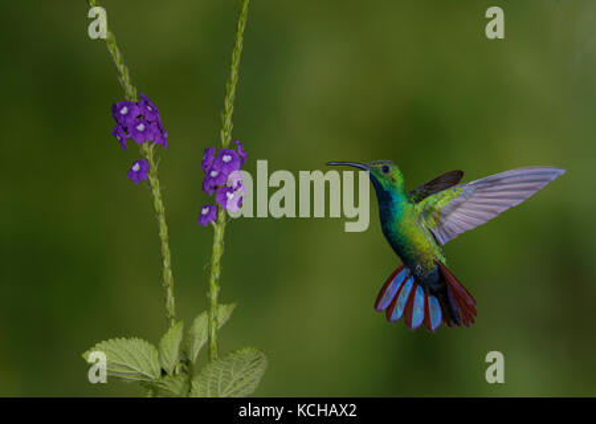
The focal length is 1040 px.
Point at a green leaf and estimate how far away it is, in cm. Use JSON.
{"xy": [129, 359], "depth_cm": 42.4}
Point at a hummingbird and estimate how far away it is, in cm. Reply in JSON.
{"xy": [433, 229], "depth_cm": 49.6}
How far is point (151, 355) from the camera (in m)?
0.424
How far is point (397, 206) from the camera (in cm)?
48.8
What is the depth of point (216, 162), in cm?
42.1
